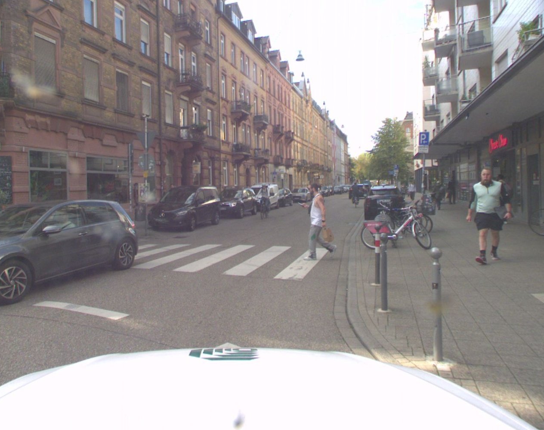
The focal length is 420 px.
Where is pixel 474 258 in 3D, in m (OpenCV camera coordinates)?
(3.70, 0.77, 8.48)

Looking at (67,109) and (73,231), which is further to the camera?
(67,109)

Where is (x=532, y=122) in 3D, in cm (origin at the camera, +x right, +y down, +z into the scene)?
(806, -292, 1425)

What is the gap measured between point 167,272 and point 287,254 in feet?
11.0

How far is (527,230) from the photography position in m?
13.1

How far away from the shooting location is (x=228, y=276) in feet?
24.6

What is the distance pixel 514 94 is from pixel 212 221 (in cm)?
1238

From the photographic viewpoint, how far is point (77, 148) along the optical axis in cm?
1637

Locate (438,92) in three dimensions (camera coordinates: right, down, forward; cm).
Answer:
(916, -686, 2469)

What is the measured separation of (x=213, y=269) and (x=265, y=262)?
129 centimetres

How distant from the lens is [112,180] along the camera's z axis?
2109cm

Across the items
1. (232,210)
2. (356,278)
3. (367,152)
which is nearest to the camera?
(356,278)

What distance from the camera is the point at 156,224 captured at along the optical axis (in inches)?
631

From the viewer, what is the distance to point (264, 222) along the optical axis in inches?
776

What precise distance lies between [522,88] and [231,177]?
26669mm

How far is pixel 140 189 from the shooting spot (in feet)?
68.0

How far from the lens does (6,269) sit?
213 inches

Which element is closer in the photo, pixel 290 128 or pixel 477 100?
pixel 477 100

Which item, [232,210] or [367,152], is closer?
[232,210]

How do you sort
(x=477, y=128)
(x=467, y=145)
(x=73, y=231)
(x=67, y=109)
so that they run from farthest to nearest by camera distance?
(x=467, y=145)
(x=477, y=128)
(x=67, y=109)
(x=73, y=231)

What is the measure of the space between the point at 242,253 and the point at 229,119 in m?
26.0

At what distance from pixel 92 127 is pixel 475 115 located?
48.4ft

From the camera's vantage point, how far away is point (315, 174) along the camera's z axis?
7734 cm
